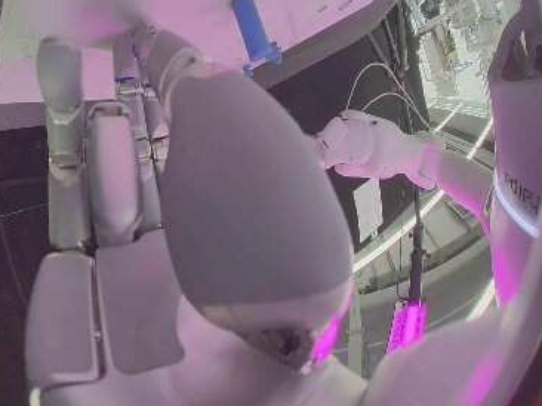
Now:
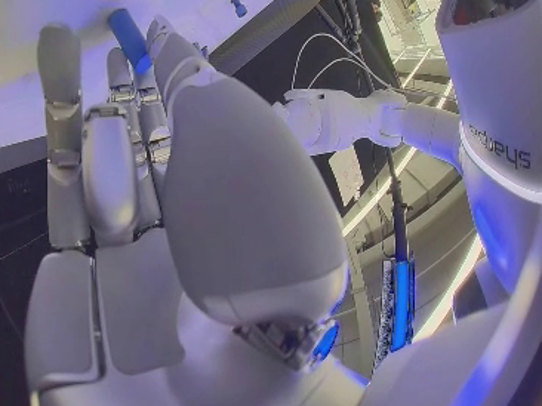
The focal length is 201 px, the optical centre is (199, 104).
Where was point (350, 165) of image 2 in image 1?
[373, 201]
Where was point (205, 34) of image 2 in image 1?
[284, 34]
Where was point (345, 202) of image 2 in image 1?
[362, 238]
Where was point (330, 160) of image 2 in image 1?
[356, 191]
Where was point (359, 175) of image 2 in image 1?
[379, 214]
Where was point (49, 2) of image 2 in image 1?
out of view
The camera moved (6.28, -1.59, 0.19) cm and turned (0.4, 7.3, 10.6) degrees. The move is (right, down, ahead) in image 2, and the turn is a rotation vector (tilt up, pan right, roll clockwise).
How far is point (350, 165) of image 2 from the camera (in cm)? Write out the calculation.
Same point in image 1: (373, 201)
Lens distortion: too large to triangulate
Depth by eye ≈ 100.5 cm
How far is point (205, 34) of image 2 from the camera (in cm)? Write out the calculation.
Same point in image 1: (284, 34)
Lens distortion: too large to triangulate
Depth by eye ≈ 27.4 cm
